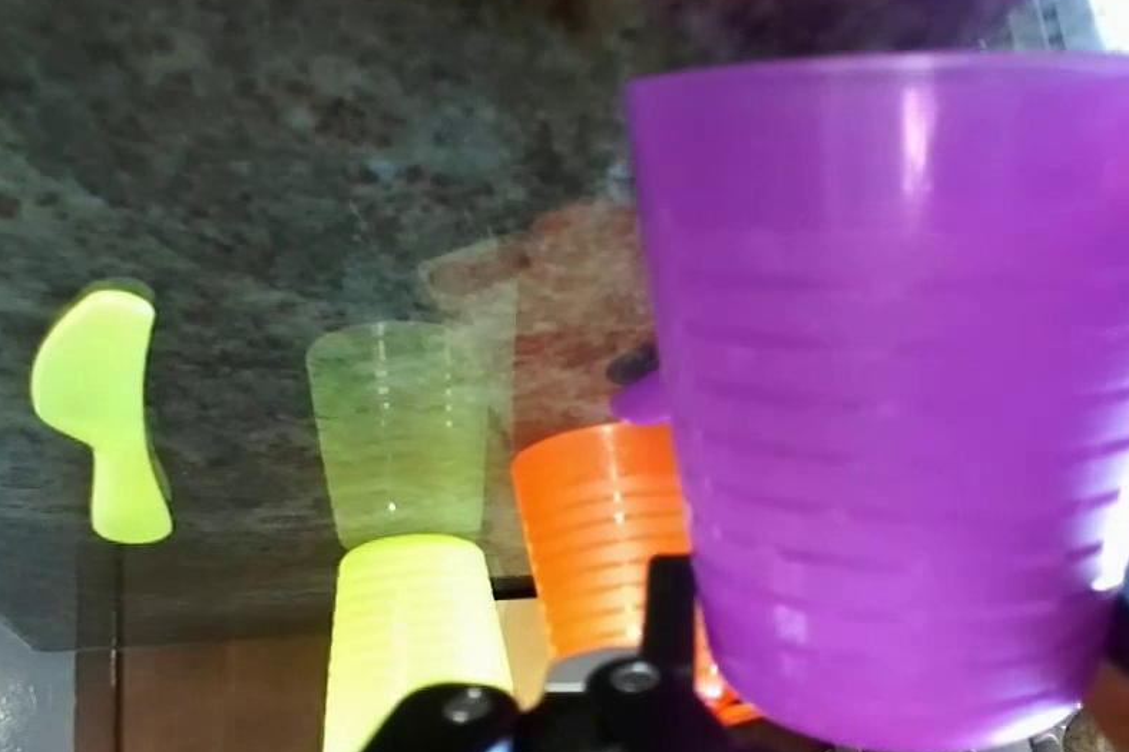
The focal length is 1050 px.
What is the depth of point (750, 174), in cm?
10.9
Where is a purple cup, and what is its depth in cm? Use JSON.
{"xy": [927, 212], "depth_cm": 10.5}
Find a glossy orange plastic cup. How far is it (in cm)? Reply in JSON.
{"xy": [602, 509], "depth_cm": 31.3}
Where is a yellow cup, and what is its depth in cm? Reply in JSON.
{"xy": [417, 635], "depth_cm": 40.1}
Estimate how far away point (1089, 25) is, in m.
0.162
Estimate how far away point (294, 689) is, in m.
0.618
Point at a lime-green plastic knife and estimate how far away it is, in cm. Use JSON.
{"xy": [92, 351], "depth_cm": 22.0}
